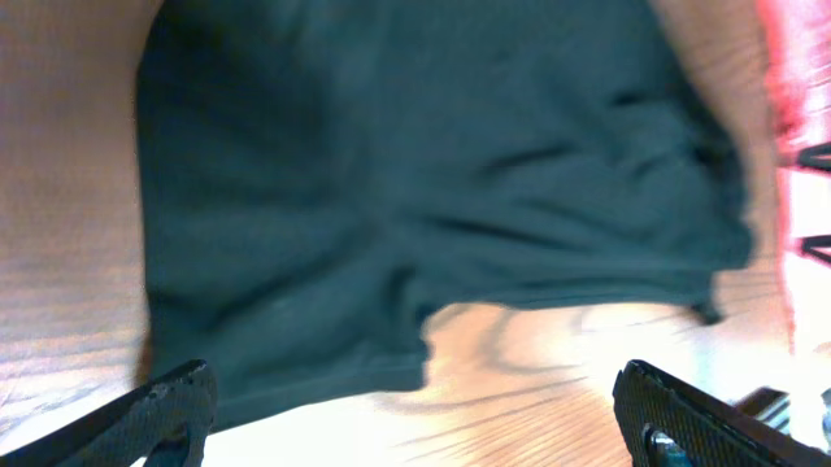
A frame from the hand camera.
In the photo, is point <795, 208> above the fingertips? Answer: Yes.
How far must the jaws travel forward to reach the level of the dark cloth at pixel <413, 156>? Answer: Roughly 0.193 metres.
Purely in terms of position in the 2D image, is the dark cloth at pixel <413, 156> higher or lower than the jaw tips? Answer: Higher.
